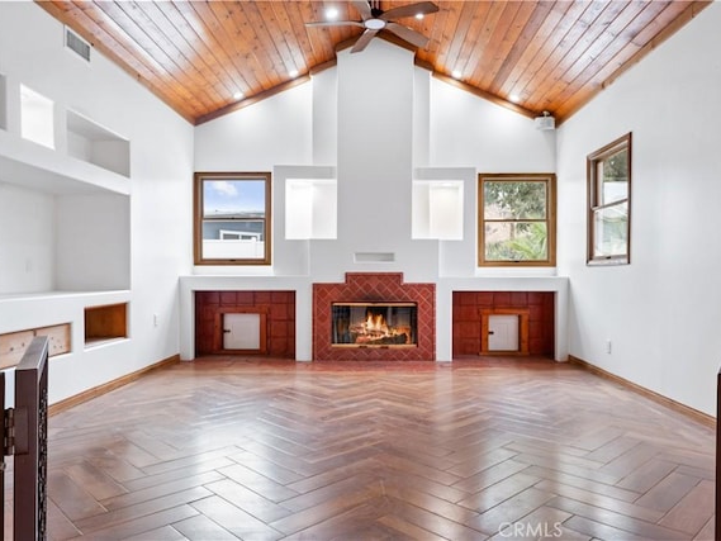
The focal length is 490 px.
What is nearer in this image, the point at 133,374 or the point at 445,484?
the point at 445,484

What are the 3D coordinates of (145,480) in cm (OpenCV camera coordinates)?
(-101, 99, 233)

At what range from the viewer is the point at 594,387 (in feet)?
13.8

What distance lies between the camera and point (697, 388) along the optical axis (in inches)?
126

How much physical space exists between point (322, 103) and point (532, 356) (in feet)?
13.3

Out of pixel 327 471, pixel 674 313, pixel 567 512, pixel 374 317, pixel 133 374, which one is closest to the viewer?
pixel 567 512

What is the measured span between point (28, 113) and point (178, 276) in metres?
2.37

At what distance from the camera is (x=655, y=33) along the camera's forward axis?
3.73 m

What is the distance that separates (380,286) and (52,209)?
130 inches

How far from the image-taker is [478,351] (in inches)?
237

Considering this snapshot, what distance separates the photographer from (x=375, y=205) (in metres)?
5.68

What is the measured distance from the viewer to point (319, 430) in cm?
304

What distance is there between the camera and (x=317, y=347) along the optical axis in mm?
5670

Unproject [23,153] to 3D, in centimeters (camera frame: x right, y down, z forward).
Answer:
(-212, -73, 314)

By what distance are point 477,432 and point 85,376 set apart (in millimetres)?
3015

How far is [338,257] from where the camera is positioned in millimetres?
5677

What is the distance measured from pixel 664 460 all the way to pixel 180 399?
10.8 ft

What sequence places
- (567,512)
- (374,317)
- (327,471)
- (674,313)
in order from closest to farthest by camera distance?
(567,512)
(327,471)
(674,313)
(374,317)

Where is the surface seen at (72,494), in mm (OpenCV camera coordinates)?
(-1265, 988, 2185)

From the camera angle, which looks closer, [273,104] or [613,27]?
[613,27]

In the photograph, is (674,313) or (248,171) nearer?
(674,313)

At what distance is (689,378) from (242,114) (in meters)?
5.45

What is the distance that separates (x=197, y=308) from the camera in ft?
19.9
